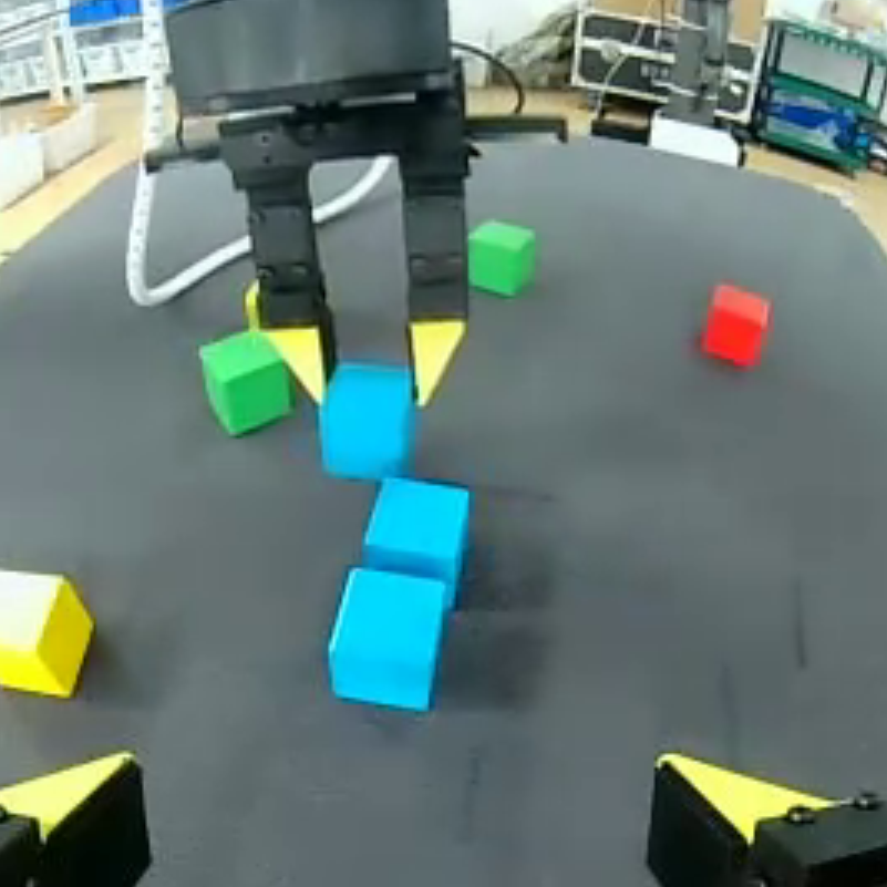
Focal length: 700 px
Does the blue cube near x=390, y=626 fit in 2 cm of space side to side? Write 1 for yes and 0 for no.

0

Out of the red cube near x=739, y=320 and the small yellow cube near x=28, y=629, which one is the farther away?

red cube

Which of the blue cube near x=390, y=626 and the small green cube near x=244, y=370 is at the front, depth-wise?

blue cube

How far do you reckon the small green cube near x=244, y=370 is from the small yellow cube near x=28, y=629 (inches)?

5.5

